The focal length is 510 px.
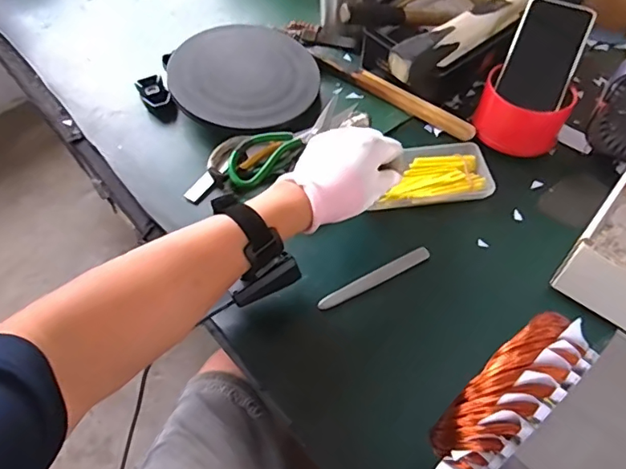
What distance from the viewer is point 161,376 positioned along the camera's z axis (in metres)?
1.310

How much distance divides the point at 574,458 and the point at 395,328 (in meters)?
0.252

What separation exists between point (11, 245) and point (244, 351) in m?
1.347

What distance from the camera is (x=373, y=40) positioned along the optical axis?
0.707 meters

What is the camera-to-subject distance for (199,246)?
0.410 meters

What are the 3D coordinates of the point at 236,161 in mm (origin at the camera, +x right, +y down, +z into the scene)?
(-91, -87, 609)

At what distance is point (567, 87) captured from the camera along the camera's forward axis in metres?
0.611

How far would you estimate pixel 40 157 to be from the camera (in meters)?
1.713

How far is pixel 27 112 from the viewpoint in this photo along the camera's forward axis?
181.4 centimetres

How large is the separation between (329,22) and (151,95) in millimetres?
291

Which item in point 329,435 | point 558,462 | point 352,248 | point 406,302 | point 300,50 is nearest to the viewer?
point 558,462

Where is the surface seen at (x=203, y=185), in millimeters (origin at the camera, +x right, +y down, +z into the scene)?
(-130, -58, 605)

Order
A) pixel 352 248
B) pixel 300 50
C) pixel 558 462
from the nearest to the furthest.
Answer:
pixel 558 462 < pixel 352 248 < pixel 300 50

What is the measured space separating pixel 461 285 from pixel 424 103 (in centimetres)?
25.7

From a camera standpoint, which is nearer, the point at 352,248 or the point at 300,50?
the point at 352,248

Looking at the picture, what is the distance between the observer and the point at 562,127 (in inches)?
24.61

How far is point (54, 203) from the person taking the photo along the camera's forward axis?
1.608 meters

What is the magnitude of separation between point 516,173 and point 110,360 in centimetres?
49.5

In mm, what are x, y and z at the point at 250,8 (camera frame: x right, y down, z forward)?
(-109, -394, 891)

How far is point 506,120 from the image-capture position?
0.622 metres

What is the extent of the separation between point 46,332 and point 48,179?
1480mm

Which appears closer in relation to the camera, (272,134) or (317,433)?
(317,433)

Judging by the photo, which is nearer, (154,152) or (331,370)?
(331,370)
